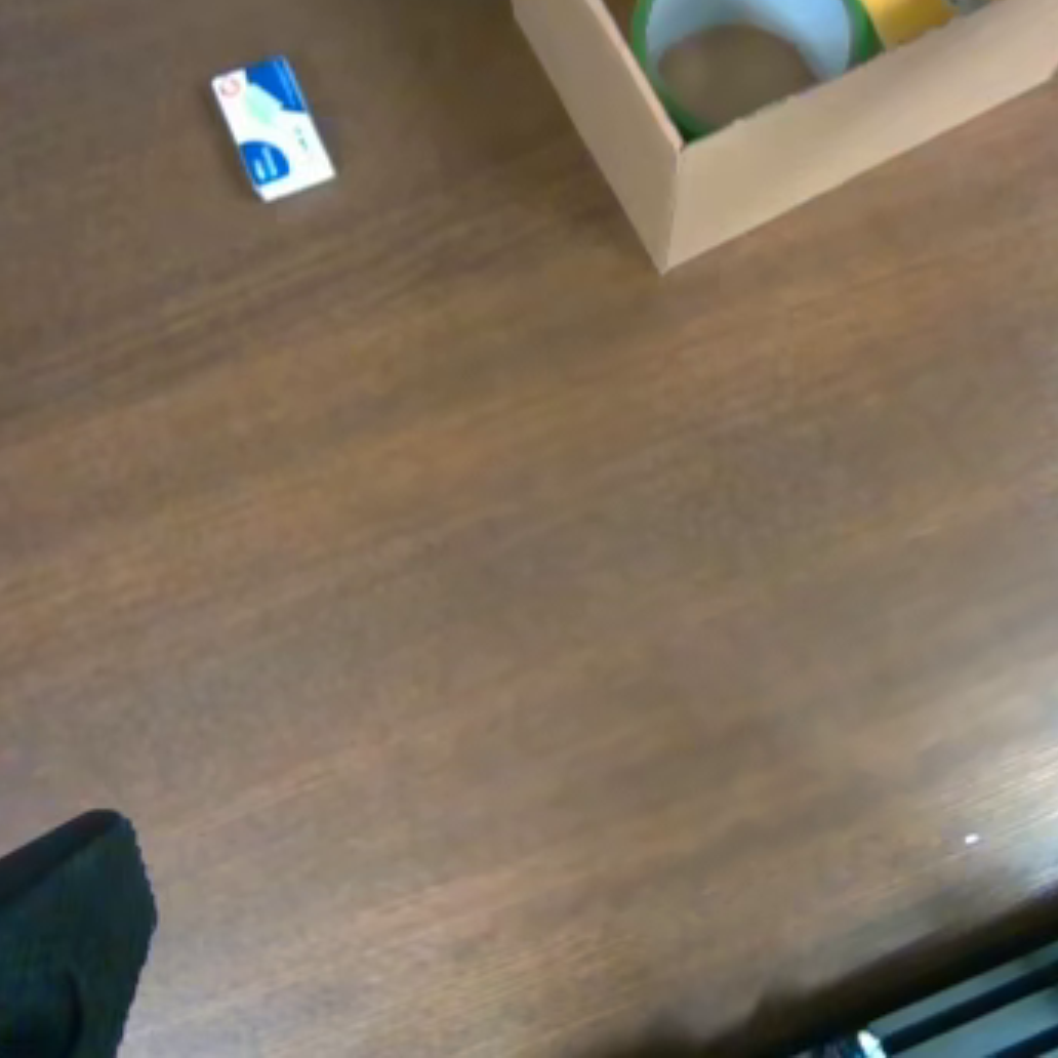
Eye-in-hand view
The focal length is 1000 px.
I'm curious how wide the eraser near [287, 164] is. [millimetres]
30 millimetres
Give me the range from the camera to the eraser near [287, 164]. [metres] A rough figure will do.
0.40 metres
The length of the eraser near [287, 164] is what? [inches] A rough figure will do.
2 inches
